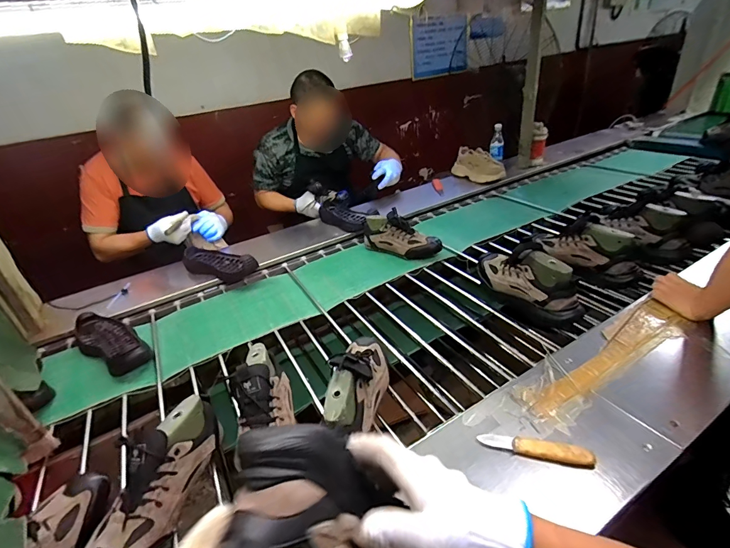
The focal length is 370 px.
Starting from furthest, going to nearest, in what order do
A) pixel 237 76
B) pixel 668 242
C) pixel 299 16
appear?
pixel 237 76 > pixel 299 16 > pixel 668 242

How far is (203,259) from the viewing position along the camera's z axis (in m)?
1.238

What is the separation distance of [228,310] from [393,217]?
22.99 inches

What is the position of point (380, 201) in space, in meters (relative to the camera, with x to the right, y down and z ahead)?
(0.074, -0.349, 1.797)

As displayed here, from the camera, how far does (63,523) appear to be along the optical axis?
0.539 m

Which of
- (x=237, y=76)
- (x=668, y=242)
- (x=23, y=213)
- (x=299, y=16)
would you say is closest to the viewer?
(x=668, y=242)

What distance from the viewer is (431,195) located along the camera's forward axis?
5.618ft

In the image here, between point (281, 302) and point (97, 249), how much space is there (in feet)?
2.559

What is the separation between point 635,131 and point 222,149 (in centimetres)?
250.7

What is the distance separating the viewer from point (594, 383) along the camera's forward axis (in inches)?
26.70

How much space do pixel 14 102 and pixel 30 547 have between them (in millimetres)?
1483

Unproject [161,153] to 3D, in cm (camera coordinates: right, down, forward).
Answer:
(-75.0, -44.5, 137.2)

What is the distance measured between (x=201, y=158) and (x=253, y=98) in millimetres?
506

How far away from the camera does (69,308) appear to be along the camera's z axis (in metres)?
1.123

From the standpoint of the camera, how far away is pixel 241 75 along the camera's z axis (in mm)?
2252

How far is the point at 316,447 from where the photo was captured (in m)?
0.324

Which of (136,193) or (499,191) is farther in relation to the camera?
(499,191)

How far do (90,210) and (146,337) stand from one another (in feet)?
2.038

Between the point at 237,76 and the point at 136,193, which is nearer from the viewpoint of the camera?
the point at 136,193

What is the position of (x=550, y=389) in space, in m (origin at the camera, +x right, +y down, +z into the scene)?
(0.336, 0.211, 0.679)

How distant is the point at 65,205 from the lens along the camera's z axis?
1.494 m

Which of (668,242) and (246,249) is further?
(246,249)

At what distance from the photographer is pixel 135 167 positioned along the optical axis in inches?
54.04
